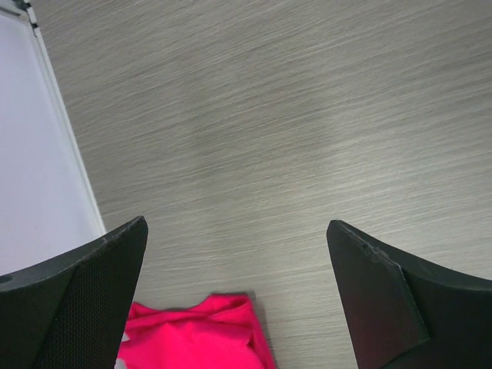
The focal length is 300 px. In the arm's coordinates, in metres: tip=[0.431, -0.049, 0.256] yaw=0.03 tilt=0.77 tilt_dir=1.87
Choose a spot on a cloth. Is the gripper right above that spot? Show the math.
Cloth: at (216, 334)
Going straight down, the gripper lands at: (289, 174)
Gap right in the picture ≈ -0.091 m
Gap up in the picture ≈ -0.215 m
Picture right, in the arm's axes = (cos(yaw), sin(yaw)) = (cos(0.03), sin(0.03)) = (1.000, 0.030)
Picture up, in the arm's axes = (-sin(yaw), cos(yaw)) = (-0.030, 1.000)
Move = gap right × picture right + gap up × picture up = -0.091 × (1.000, 0.030) + (-0.215) × (-0.030, 1.000) = (-0.085, -0.218) m
Goal = tip + move = (0.431, -0.049) + (-0.085, -0.218) = (0.346, -0.267) m
Length of the move = √((-0.085)² + (-0.218)²) = 0.234 m
Lined up (within 0.02 m)? 0.234 ≥ 0.02, so no
